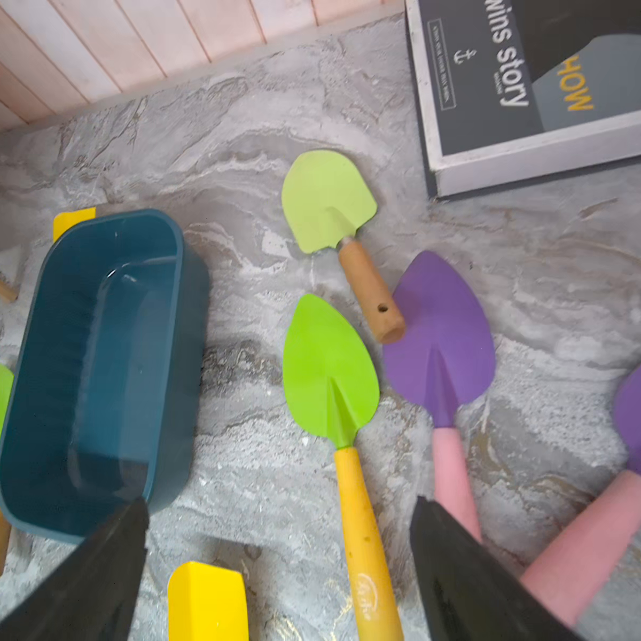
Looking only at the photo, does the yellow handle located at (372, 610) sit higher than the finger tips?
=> no
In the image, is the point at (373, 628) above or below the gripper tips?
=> below
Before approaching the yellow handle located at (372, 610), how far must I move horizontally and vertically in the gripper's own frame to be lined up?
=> right: 51 mm, down: 144 mm
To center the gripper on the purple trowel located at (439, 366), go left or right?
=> right
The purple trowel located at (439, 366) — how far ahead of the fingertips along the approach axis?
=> 149 mm
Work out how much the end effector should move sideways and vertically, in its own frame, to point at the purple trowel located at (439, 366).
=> right: 109 mm, down: 54 mm
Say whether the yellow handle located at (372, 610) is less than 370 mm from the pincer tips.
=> yes
